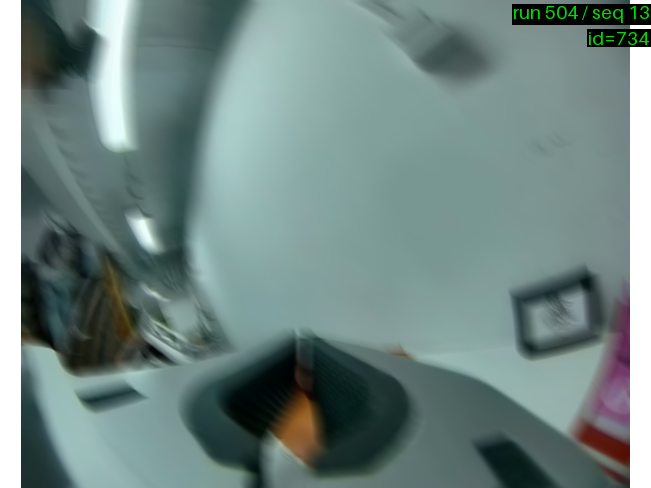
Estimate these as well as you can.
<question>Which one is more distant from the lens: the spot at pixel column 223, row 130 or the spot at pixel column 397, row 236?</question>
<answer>the spot at pixel column 223, row 130</answer>
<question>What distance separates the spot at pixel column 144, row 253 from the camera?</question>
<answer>2350mm</answer>
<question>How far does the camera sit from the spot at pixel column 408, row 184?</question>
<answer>343mm</answer>
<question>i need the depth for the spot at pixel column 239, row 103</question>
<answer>619mm</answer>
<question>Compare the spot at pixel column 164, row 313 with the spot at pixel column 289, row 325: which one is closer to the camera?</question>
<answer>the spot at pixel column 289, row 325</answer>
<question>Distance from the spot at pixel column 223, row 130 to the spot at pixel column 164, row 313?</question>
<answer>5678mm</answer>
